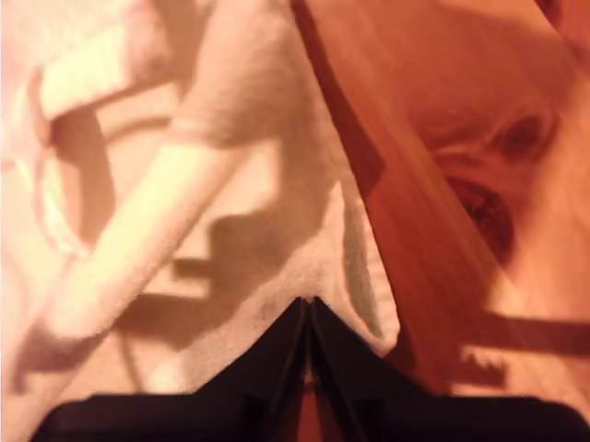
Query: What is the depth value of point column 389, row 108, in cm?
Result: 12.6 centimeters
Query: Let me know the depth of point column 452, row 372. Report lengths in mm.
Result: 126 millimeters
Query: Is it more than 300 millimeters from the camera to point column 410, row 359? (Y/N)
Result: N
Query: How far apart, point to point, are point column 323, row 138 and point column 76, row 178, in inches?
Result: 3.4 inches
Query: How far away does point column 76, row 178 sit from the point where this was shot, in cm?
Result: 14.5 centimeters
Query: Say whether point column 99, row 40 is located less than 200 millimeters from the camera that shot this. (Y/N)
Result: Y
